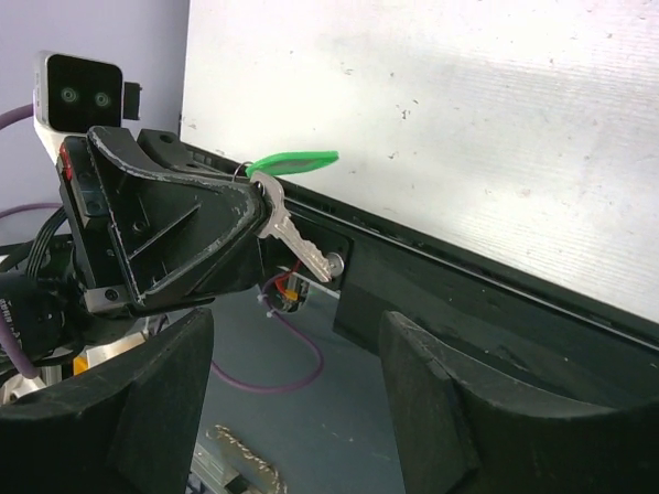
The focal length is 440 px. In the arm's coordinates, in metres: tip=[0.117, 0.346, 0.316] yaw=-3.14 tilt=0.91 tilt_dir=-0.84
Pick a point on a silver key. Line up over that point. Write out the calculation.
Silver key: at (280, 226)
Where the gripper would land: (531, 222)
Offset right in the picture ≈ -0.023 m
Offset up in the picture ≈ 0.027 m
Picture right, in the arm's axes = (cos(yaw), sin(yaw)) = (cos(-3.14), sin(-3.14)) = (-1.000, -0.002)
Picture up, in the arm's axes = (-sin(yaw), cos(yaw)) = (0.002, -1.000)
Move = offset right × picture right + offset up × picture up = -0.023 × (-1.000, -0.002) + 0.027 × (0.002, -1.000) = (0.023, -0.027) m
Goal = tip + move = (0.117, 0.346) + (0.023, -0.027) = (0.140, 0.319) m
Distance to move = √(0.023² + (-0.027)²) = 0.035 m
Lined up already (within 0.02 m)? 0.035 ≥ 0.02, so no
